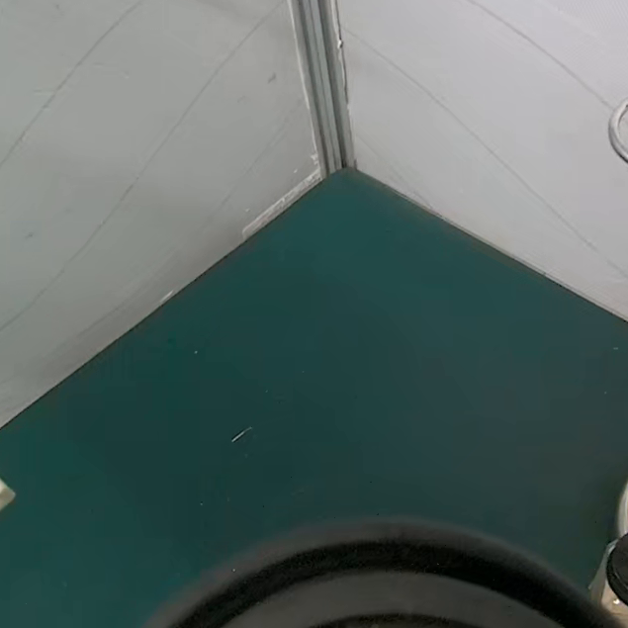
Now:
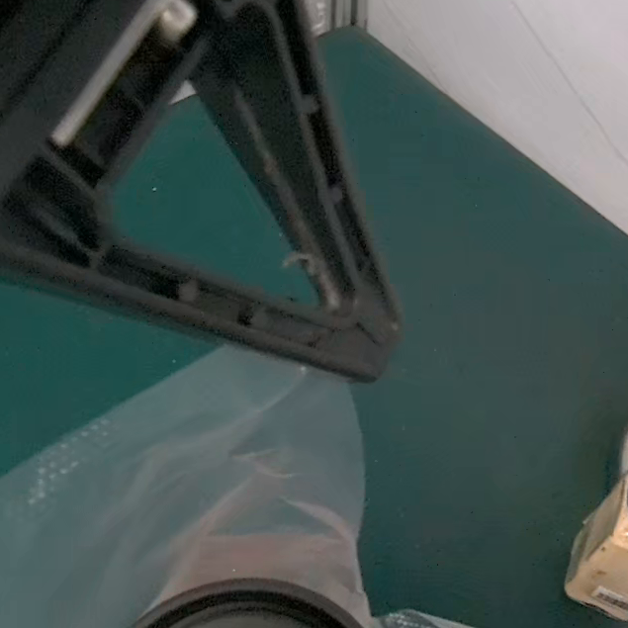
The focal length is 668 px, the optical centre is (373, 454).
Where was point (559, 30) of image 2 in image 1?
[514, 151]
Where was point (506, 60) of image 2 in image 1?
[476, 178]
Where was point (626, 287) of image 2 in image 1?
[611, 357]
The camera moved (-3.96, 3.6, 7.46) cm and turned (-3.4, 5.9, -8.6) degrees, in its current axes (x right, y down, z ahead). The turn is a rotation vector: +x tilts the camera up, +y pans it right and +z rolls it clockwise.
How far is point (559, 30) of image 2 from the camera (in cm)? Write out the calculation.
Same point in image 1: (514, 151)
Lens distortion: small, but non-square pixels can throw off triangulation
Depth ~ 51.4 cm
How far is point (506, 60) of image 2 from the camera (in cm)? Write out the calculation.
Same point in image 1: (476, 178)
Lens distortion: small, but non-square pixels can throw off triangulation
Depth ~ 56.3 cm
